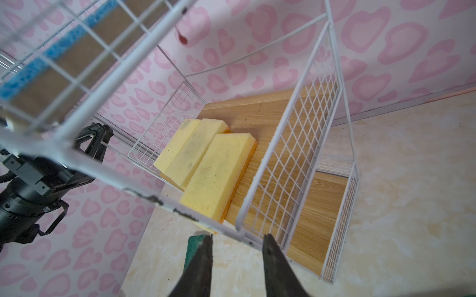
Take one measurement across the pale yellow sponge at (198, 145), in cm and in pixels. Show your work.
Physical size ≈ 11.4 cm
Edge pixels: (172, 180), (219, 120)
Apparent size = √((219 - 172)² + (180 - 120)²) = 76 px
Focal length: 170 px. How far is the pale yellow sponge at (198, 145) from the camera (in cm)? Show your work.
Depth = focal length × physical size / apparent size = 170 × 11.4 / 76 = 25.5 cm
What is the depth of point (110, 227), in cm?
69.4
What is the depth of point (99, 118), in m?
0.694
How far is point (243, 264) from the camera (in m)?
0.405
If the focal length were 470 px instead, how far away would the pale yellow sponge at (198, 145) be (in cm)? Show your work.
Depth = focal length × physical size / apparent size = 470 × 11.4 / 76 = 70.5 cm
